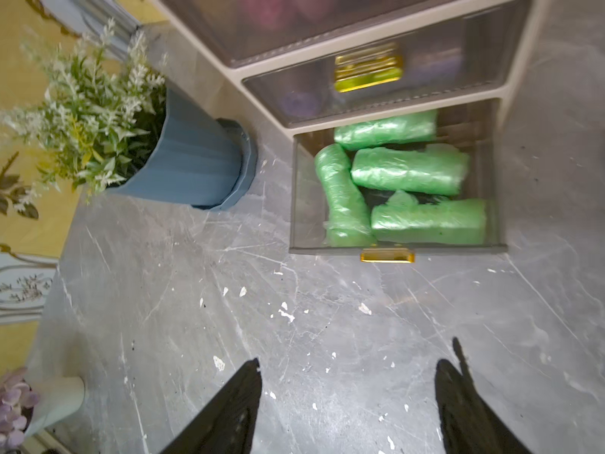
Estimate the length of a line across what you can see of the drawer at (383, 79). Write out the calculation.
Physical size: about 18.2 cm
Edges: (270, 112), (519, 40)
Size in the image = sqrt((519 - 270)^2 + (112 - 40)^2) = 259 px
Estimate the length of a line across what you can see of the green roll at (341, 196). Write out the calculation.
Physical size: about 10.6 cm
Edges: (331, 145), (352, 246)
Size in the image = sqrt((352 - 331)^2 + (246 - 145)^2) = 103 px
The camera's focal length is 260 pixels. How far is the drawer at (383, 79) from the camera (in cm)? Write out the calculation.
Depth = focal length * physical size / size in the image = 260 * 18.2 / 259 = 18.3 cm
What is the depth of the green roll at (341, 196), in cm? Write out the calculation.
Depth = focal length * physical size / size in the image = 260 * 10.6 / 103 = 26.8 cm
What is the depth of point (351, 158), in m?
0.28
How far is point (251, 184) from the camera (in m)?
0.37
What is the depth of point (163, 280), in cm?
39.4
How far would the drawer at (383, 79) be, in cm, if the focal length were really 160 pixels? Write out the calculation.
Depth = focal length * physical size / size in the image = 160 * 18.2 / 259 = 11.2 cm
